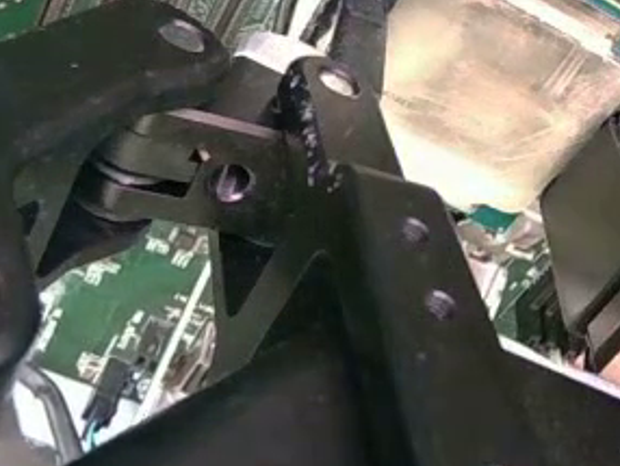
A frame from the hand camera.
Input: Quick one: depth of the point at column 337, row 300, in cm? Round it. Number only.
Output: 8
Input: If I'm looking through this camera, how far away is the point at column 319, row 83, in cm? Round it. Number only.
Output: 11
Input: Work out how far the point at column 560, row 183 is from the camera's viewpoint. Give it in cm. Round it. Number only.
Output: 15
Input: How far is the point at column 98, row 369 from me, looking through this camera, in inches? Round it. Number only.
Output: 9
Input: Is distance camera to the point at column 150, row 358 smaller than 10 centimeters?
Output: No.
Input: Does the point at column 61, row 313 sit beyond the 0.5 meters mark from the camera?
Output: No.
